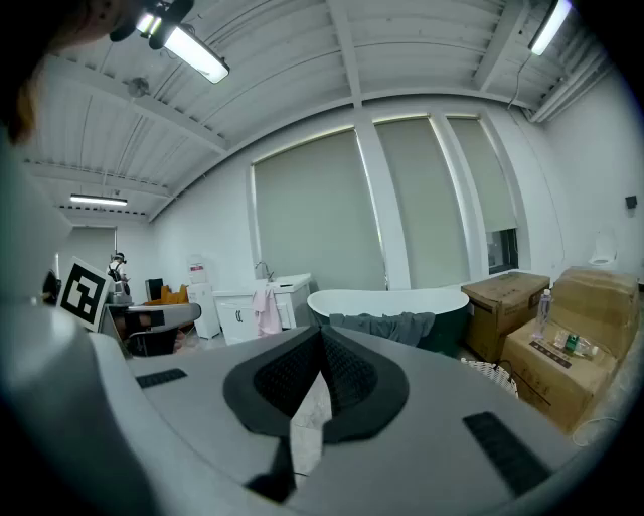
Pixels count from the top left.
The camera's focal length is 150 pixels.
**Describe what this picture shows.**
A wide-angle view over a gripper shows a white room with tall covered windows, a dark green bathtub with a grey cloth over its edge, a white sink cabinet with a pink cloth, and cardboard boxes on the right.

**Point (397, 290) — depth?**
around 4.4 feet

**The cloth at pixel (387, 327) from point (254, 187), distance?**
around 7.2 feet

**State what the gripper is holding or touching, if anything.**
Nothing visible.

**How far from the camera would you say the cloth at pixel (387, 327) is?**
around 2.5 feet

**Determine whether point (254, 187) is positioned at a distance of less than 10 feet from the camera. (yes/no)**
yes

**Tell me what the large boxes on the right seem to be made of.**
They seem to be made of brown cardboard.

